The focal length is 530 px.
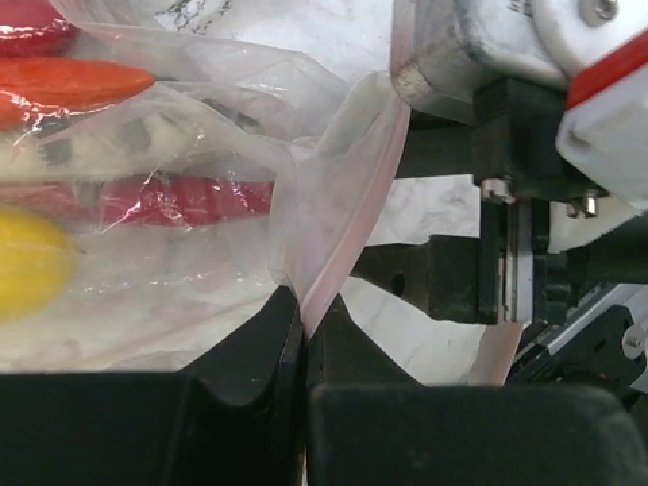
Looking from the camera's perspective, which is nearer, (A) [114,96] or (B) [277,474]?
(B) [277,474]

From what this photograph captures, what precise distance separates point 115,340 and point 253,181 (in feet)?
0.382

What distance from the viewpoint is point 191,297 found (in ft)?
1.009

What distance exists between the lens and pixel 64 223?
24.7 cm

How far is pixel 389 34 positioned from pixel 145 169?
0.184m

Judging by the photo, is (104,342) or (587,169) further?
(104,342)

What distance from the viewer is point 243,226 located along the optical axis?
11.87 inches

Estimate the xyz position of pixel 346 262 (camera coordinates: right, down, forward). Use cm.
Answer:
(0.5, 0.5, 13.0)

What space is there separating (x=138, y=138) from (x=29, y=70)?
51 millimetres

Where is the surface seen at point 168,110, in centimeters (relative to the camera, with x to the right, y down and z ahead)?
(-7.3, -6.2, 24.5)

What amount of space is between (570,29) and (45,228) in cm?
23.2

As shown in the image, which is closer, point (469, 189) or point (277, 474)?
point (277, 474)

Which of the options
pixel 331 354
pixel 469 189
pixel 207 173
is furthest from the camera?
pixel 469 189

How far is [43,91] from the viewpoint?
220mm

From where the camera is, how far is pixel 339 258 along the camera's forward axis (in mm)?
129

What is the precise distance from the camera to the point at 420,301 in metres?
0.152

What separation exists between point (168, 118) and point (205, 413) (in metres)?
0.227

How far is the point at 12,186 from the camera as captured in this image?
0.758ft

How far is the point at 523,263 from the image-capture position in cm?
12.8

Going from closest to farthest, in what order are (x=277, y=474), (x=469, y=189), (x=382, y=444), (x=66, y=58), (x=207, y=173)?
(x=382, y=444), (x=277, y=474), (x=66, y=58), (x=207, y=173), (x=469, y=189)

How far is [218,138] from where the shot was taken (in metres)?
0.265

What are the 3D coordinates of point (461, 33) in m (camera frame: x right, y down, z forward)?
(0.020, -0.031, 0.075)

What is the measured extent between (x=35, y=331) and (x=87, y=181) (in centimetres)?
8.7
